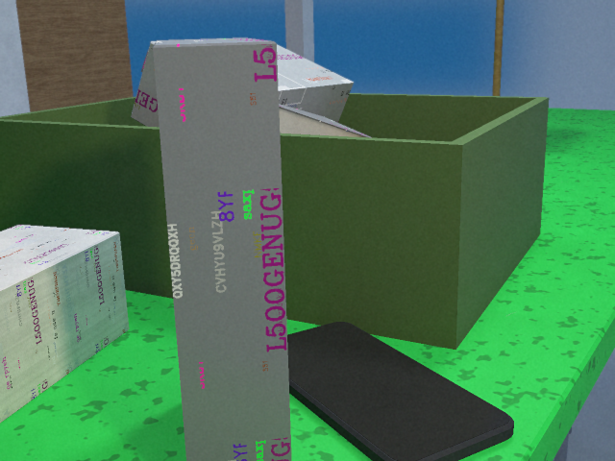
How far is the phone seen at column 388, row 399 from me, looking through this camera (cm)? 35
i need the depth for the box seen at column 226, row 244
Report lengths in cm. 26
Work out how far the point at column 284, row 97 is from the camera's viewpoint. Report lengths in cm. 55
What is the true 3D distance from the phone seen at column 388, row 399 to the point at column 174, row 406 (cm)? 11
